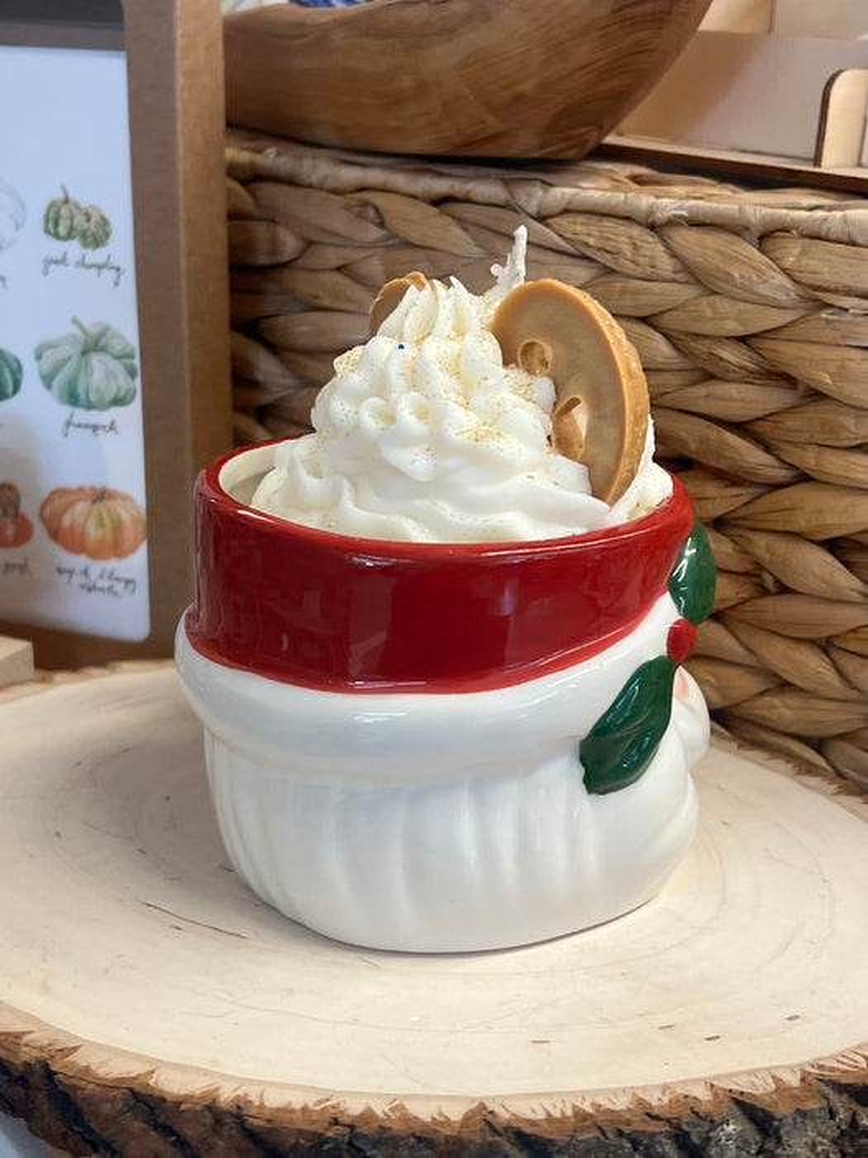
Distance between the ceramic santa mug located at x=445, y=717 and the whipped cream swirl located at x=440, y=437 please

2.4 inches

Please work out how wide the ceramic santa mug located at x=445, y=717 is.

4.5 inches

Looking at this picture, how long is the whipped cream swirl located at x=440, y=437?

3.3 inches

